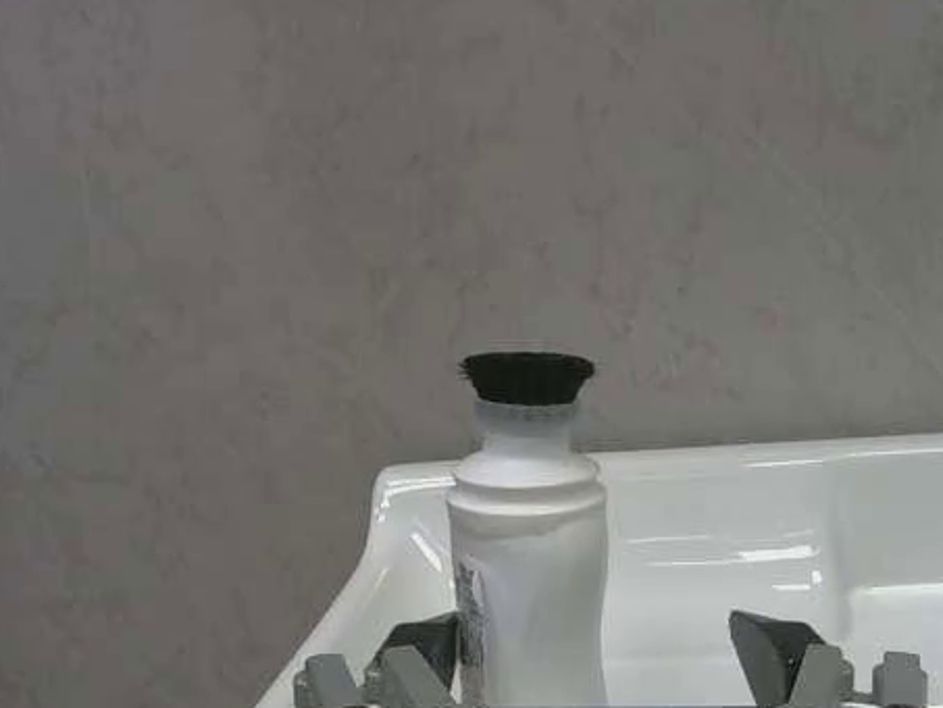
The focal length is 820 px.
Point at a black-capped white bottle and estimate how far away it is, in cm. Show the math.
Position in the image: (529, 573)
Edges: (450, 528), (606, 528)
Size in pixels = 606 - 450 = 156 px
Real size ≈ 3.8 cm
Depth = focal length × real size / size in pixels = 820 × 3.8 / 156 = 20.0 cm
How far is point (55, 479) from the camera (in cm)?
45.3
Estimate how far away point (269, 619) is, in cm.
46.5
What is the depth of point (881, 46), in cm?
36.9
